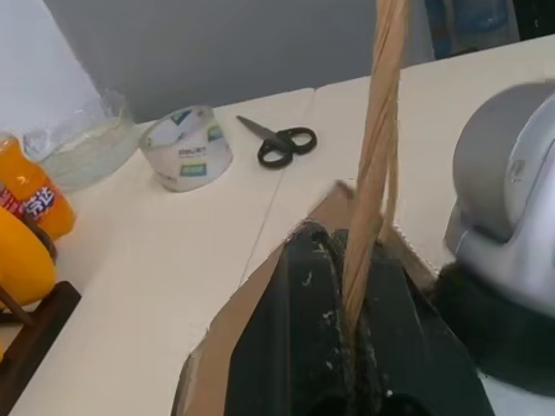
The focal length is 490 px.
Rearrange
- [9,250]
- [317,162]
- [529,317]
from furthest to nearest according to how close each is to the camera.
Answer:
[317,162]
[9,250]
[529,317]

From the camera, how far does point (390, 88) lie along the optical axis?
0.066 meters

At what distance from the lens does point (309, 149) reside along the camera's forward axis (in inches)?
19.77

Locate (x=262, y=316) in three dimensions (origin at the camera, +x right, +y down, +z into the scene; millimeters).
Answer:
(-2, 15, 68)

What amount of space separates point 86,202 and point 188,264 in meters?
0.229

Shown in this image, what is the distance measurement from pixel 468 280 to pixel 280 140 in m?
0.382

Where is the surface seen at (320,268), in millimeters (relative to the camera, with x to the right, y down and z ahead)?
(6, 9, 73)

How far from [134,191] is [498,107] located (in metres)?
0.478

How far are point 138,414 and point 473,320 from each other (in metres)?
0.247

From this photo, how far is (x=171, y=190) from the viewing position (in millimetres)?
542

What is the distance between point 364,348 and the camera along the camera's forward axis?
0.200ft

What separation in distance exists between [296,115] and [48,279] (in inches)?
12.60

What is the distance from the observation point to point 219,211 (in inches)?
18.80

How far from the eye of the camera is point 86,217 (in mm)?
564

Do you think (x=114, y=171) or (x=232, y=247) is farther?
(x=114, y=171)

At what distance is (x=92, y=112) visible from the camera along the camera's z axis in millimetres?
739

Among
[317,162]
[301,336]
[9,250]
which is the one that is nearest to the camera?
[301,336]

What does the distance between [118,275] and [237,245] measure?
0.119m

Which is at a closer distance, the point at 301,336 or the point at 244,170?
the point at 301,336

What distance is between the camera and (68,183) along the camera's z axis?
0.620 meters

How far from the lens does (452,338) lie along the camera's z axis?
0.063 meters

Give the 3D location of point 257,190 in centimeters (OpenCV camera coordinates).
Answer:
(-2.0, -1.7, 48.4)

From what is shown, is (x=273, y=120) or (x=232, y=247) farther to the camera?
(x=273, y=120)
